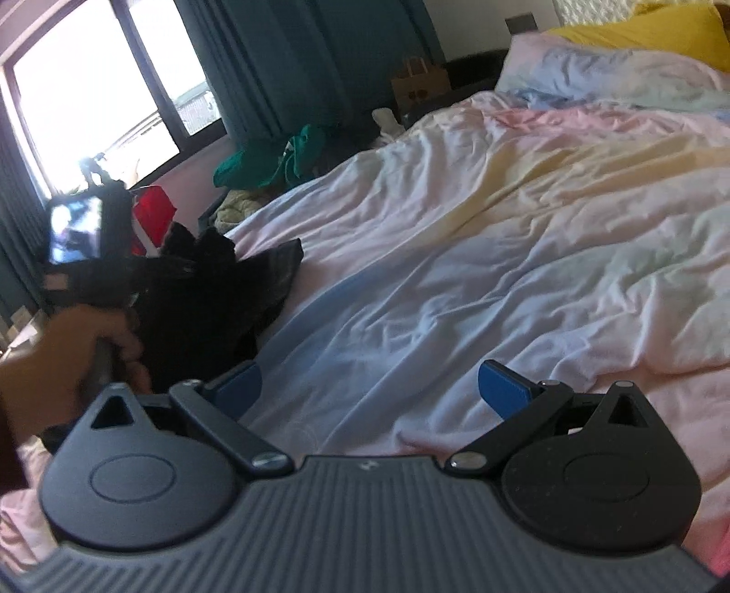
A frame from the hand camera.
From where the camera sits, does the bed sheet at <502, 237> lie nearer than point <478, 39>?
yes
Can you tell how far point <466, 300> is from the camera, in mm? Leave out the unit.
283
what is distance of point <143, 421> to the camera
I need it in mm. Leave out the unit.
63
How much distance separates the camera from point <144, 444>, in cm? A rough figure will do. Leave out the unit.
5
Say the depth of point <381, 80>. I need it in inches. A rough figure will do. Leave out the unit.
65
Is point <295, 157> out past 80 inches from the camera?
no
